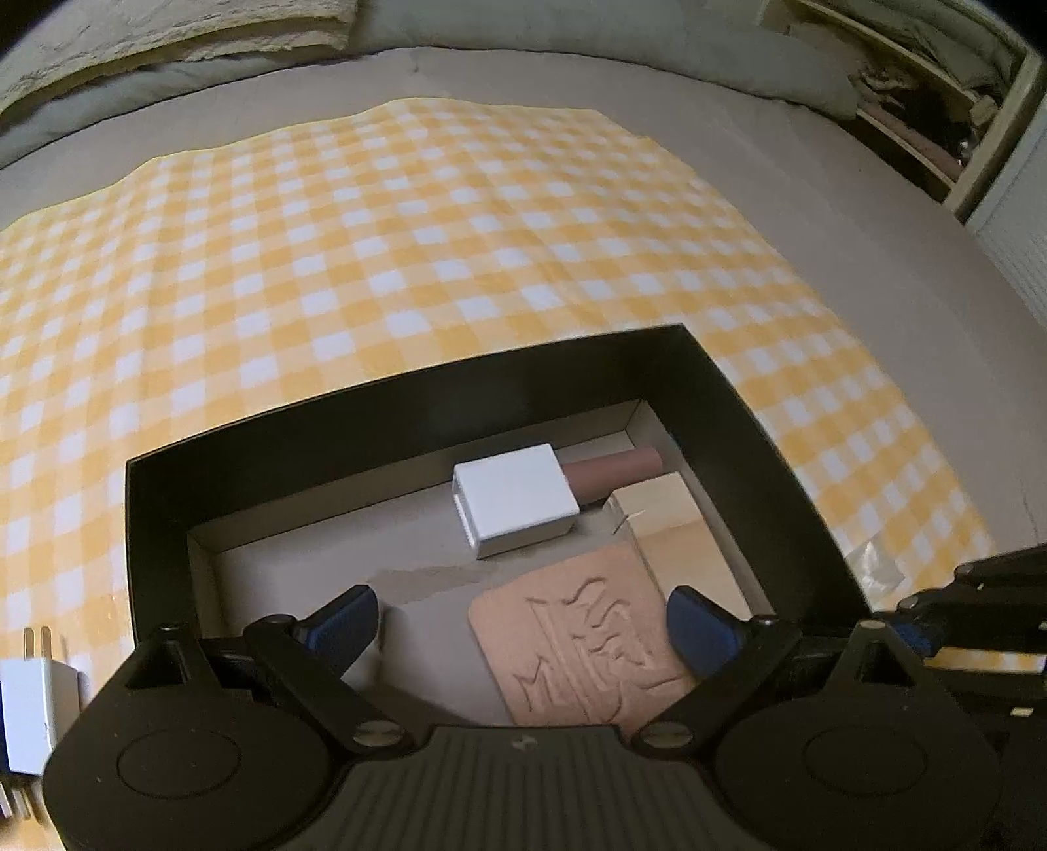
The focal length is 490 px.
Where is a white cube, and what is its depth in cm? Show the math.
Pixel: (514, 508)
Edges: (502, 453), (528, 545)
Span in pixels = sqrt((528 - 502)**2 + (545 - 453)**2) = 96 px
Physical span ~ 3.7 cm
Depth = focal length * physical span / span in pixels = 490 * 3.7 / 96 = 18.9 cm
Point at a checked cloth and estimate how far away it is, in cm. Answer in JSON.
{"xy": [393, 262], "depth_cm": 26.8}
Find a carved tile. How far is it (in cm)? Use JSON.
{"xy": [576, 645], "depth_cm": 15.6}
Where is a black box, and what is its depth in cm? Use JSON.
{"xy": [164, 498], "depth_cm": 12.7}
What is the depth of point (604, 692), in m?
0.149
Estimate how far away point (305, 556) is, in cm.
17.5
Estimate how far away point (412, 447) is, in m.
0.172
